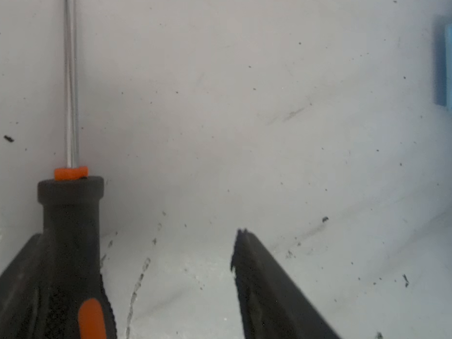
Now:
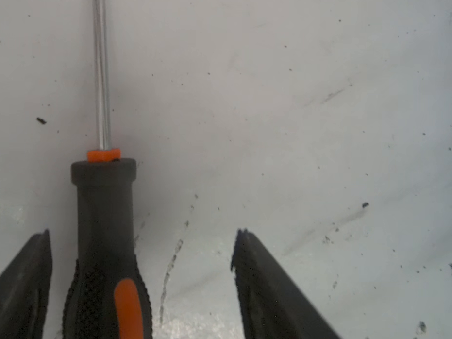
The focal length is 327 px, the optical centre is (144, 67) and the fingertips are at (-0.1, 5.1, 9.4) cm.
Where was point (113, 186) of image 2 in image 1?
[81, 204]
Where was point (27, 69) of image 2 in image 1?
out of view
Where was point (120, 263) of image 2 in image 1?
[85, 284]
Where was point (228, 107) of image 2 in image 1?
[195, 124]
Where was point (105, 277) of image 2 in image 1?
[69, 298]
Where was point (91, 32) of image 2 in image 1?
[61, 50]
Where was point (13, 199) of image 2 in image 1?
out of view
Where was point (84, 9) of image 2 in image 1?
[55, 28]
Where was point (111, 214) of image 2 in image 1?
[77, 233]
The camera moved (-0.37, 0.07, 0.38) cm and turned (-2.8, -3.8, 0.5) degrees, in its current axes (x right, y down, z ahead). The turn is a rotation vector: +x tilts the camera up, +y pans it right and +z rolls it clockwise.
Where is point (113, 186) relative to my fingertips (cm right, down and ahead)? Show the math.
Match in image 1: (81, 204)
Lens distortion: small, but non-square pixels can throw off triangulation
Estimated depth ≈ 11.8 cm
Right of the camera ≈ -1.1 cm
Down from the camera ≈ 4.0 cm
Offset = (right, down, depth) - fingertips = (-1.1, 4.0, 11.8) - (-0.1, 5.1, 9.4) = (-1.0, -1.1, 2.4) cm
Would closing now pinch that exact spot? no
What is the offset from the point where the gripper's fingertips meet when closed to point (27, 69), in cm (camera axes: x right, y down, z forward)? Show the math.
Match in image 1: out of view, so can't triangulate
Estimated depth ≈ 13.7 cm
Right of the camera = (x - centre x) * depth / focal length = (27 - 144) * 13.7 / 327 = -4.9 cm
Down from the camera = (y - centre y) * depth / focal length = (69 - 67) * 13.7 / 327 = 0.1 cm
Offset = (right, down, depth) - fingertips = (-4.9, 0.1, 13.7) - (-0.1, 5.1, 9.4) = (-4.8, -5.0, 4.3) cm
Would closing now pinch that exact spot? no
